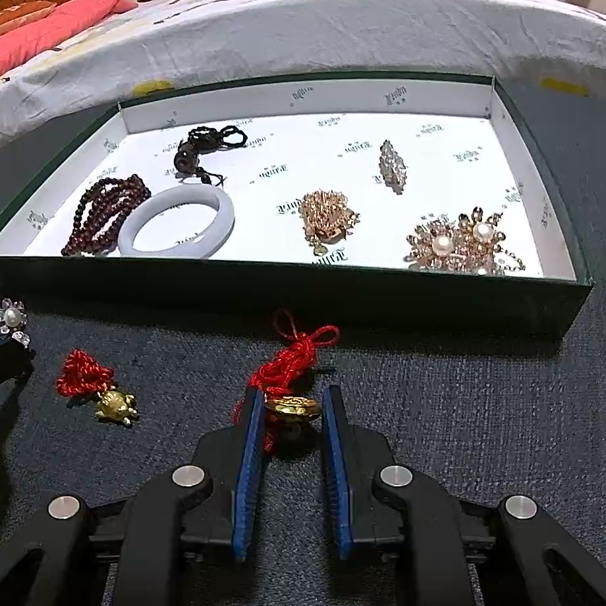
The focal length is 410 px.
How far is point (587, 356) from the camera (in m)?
0.135
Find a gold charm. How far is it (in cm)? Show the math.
Location: (328, 219)
Opposite edges: (304, 231), (347, 203)
Span in the image = √((347 − 304)² + (231 − 203)²) = 51 px
Physical span ≈ 2.7 cm
Distance = focal length × physical span / span in the image = 410 × 2.7 / 51 = 21.7 cm
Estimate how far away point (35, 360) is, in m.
0.179
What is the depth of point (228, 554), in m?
0.064
